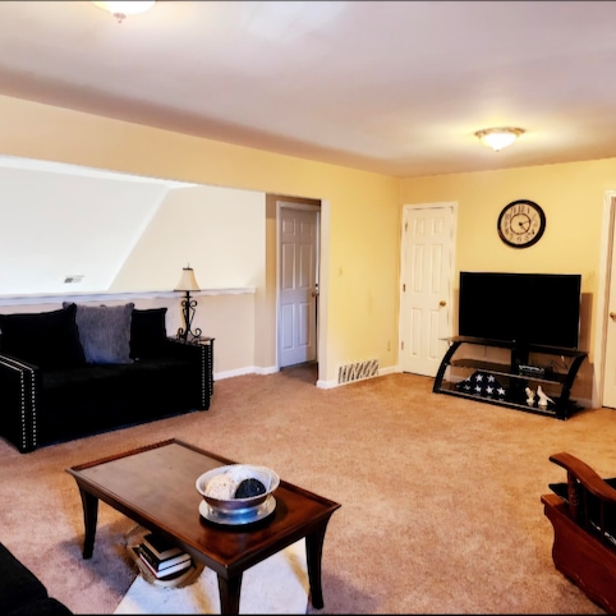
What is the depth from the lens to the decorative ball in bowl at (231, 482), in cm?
196.4
